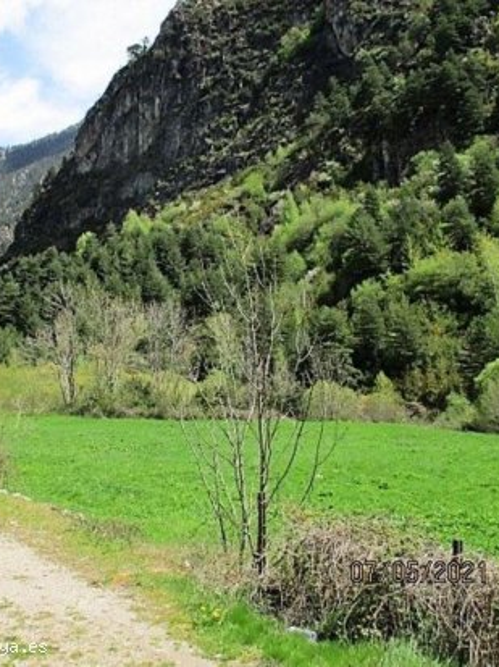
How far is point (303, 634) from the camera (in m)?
8.820
